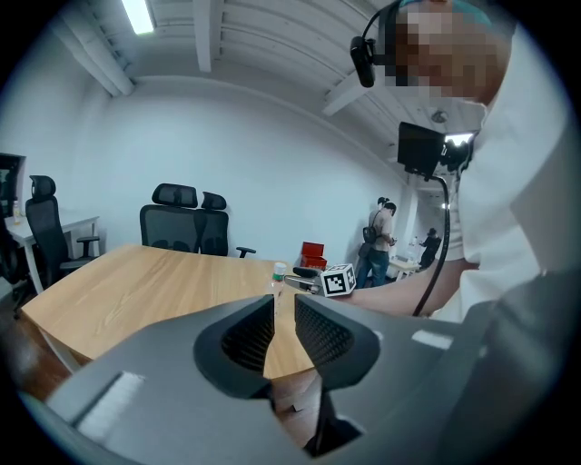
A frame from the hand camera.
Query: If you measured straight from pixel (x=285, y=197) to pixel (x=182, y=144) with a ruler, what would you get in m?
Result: 1.21 meters.
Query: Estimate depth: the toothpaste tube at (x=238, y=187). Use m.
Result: Not in the image.
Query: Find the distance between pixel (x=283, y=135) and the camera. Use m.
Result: 1.33 meters.
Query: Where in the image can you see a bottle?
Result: (x=277, y=277)
